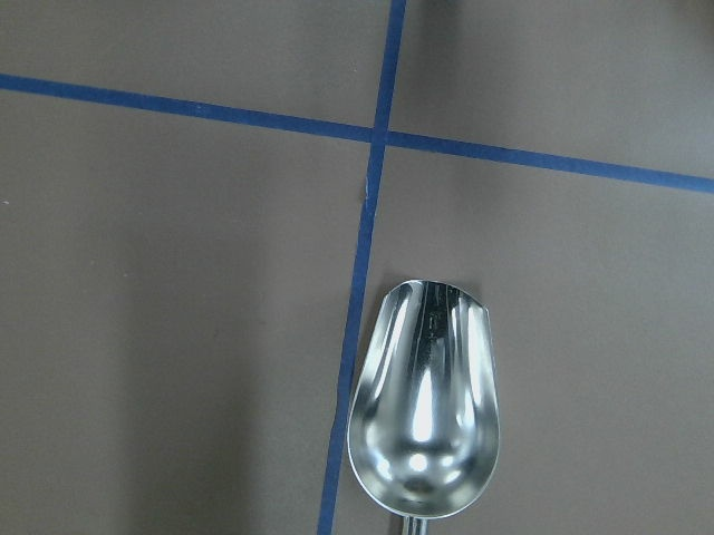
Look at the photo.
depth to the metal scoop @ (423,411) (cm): 34
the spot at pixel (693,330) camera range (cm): 37
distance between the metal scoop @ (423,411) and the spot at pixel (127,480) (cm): 21
